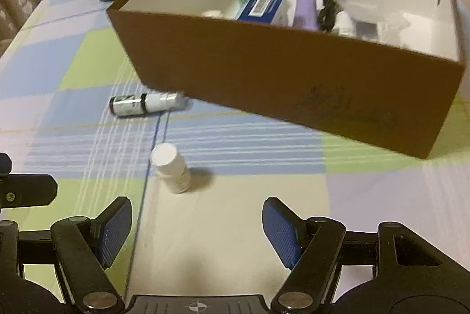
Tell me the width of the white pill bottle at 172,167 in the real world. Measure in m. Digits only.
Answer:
0.026
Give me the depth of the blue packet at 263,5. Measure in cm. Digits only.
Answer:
35.5
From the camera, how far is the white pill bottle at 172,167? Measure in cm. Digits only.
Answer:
28.1
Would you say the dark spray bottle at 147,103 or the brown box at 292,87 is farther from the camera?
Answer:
dark spray bottle
